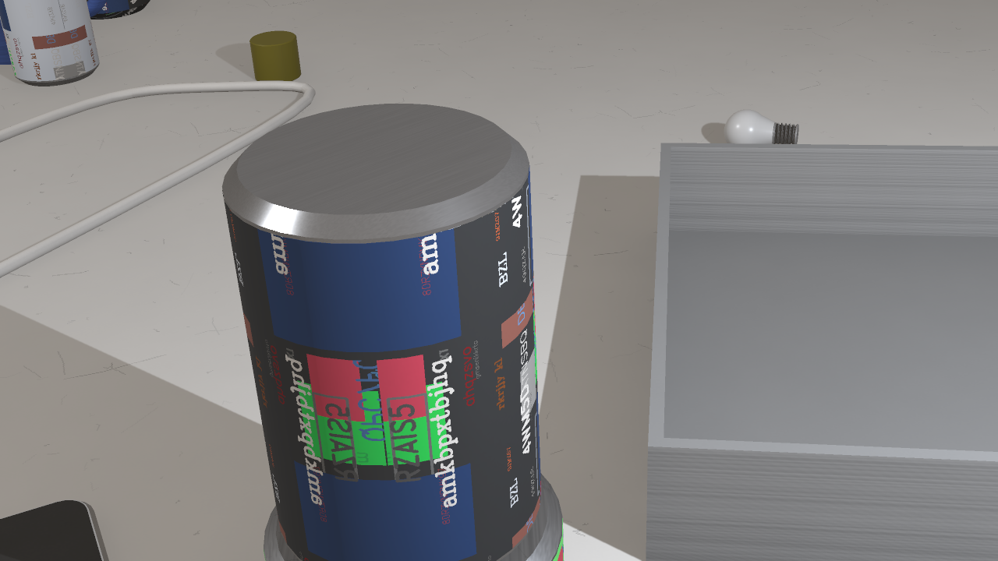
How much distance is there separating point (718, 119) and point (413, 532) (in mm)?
430

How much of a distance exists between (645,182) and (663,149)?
2.96 inches

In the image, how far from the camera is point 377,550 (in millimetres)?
310

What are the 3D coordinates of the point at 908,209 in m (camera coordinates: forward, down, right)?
(0.543, -0.031, 0.180)

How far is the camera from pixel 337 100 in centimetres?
73.4

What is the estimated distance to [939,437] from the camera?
0.42 m

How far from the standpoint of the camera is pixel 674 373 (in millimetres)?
462

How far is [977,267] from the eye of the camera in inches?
20.51

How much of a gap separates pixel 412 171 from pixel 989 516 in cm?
19.7

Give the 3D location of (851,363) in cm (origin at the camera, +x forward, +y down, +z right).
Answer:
(46.2, 3.1, 13.2)

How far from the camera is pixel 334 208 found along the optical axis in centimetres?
27.2

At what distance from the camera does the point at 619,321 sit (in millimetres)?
502

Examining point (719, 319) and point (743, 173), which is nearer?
point (719, 319)

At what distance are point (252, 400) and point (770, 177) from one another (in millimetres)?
245

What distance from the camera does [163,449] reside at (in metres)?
0.44

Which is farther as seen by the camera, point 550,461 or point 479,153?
point 550,461

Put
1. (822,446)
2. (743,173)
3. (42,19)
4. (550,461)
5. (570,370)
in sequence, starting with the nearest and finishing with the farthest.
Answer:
1. (822,446)
2. (550,461)
3. (570,370)
4. (743,173)
5. (42,19)
